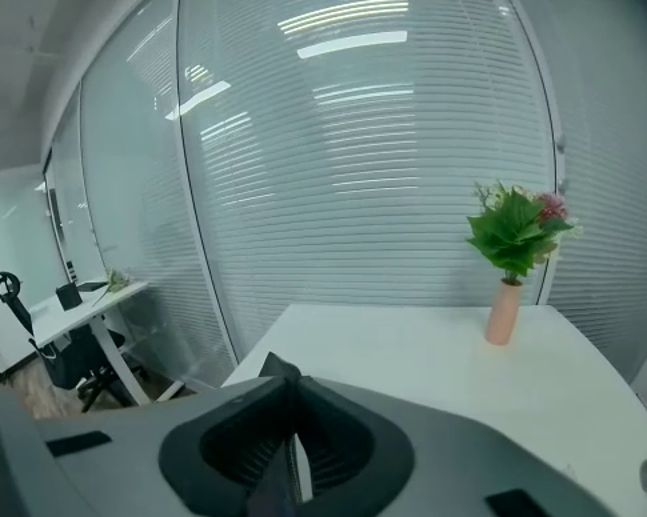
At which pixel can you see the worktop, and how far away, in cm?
(444,368), 31.7 cm

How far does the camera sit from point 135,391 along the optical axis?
2.380 ft

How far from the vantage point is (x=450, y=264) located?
1.655 ft

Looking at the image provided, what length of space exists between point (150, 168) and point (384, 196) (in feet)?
3.064

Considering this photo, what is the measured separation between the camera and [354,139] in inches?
19.25

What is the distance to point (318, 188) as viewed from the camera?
542 millimetres

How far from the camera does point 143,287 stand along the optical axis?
0.823 metres

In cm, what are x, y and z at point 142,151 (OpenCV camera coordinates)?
(-78.4, -51.0, 64.3)

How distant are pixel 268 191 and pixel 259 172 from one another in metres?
0.065

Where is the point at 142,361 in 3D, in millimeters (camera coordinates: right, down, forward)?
(-1654, 926, 1263)

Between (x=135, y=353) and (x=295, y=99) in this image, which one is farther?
(x=135, y=353)

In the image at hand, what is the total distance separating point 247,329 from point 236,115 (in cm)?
77.6

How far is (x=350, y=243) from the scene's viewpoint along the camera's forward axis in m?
0.559

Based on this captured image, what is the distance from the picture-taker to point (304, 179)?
544mm

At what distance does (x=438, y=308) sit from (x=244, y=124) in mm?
771

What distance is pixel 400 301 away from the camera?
558 mm

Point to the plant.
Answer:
[514,235]

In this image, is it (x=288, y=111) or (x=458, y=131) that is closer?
(x=458, y=131)

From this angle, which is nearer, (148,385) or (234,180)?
(234,180)
